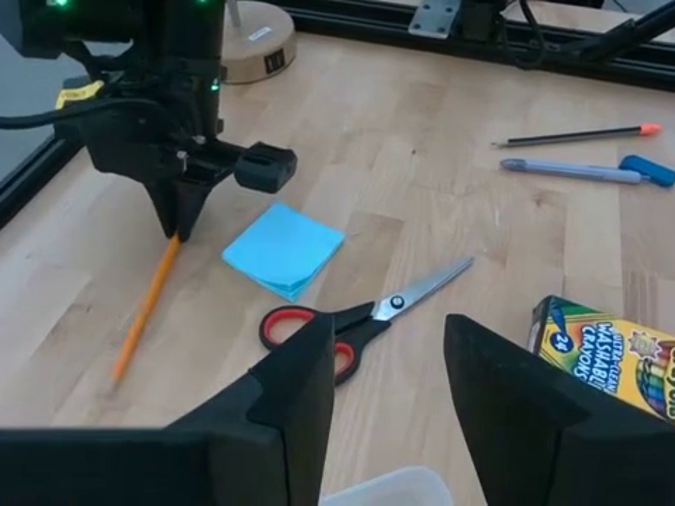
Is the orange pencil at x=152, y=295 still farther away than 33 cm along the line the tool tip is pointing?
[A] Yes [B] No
B
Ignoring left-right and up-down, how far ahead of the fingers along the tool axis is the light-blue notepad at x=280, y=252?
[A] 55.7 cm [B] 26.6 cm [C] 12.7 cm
B
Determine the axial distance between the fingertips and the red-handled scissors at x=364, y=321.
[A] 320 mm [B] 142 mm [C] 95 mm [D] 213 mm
D
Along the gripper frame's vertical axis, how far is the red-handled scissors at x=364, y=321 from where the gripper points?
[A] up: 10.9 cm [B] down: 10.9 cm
B
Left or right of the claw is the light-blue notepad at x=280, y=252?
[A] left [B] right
A
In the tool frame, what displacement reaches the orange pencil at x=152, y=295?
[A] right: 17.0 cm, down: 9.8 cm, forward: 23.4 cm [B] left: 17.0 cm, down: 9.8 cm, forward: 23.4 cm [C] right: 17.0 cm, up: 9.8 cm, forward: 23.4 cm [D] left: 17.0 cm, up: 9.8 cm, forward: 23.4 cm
B
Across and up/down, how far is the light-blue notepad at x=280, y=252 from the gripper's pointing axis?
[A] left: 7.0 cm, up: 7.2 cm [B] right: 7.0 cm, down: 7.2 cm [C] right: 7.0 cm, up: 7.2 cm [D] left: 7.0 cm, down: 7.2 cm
D
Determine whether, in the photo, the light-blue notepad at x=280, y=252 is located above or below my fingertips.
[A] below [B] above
B
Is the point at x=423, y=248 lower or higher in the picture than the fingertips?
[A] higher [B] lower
A
